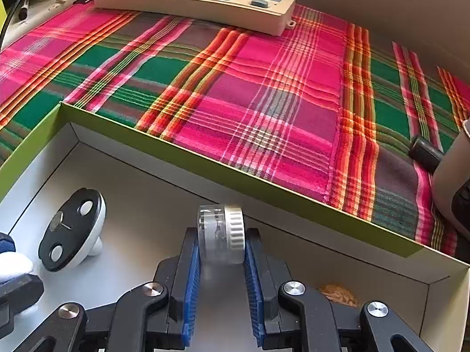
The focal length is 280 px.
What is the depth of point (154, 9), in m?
0.273
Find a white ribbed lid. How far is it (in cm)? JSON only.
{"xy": [234, 233], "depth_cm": 10.5}
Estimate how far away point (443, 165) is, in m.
0.130
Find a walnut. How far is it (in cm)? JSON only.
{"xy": [338, 294], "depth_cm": 11.3}
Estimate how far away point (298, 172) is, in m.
0.156
